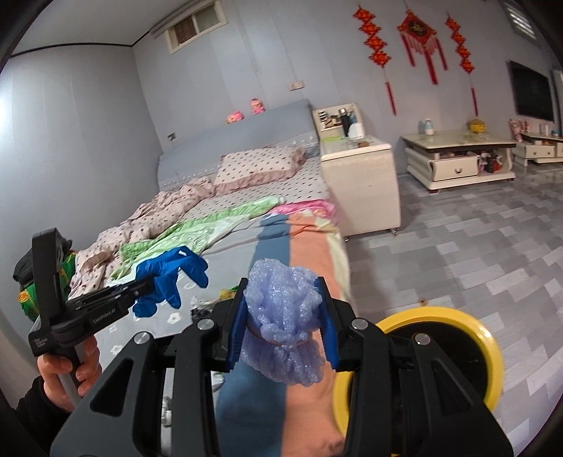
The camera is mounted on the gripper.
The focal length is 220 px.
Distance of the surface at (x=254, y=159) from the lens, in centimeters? 180.8cm
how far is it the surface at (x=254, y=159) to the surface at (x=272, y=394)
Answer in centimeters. 177.5cm
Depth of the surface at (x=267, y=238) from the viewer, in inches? 30.3in
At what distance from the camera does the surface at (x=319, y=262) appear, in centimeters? 55.8cm
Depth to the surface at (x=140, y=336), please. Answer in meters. 0.063m
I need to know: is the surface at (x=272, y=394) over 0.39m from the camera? nope
